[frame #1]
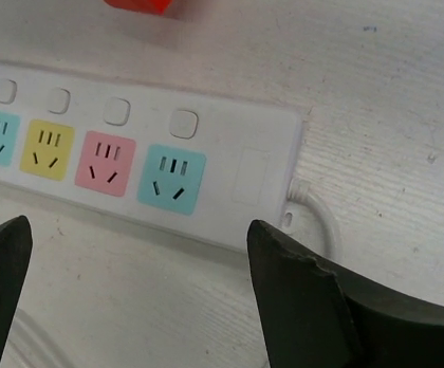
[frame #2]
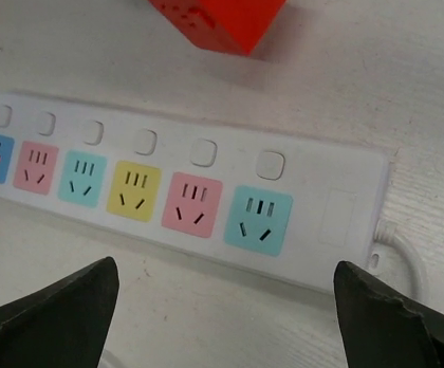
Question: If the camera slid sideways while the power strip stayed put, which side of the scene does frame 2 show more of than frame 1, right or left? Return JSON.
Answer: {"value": "left"}

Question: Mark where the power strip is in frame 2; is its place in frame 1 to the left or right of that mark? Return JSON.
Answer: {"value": "left"}

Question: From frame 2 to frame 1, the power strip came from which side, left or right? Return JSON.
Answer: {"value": "right"}

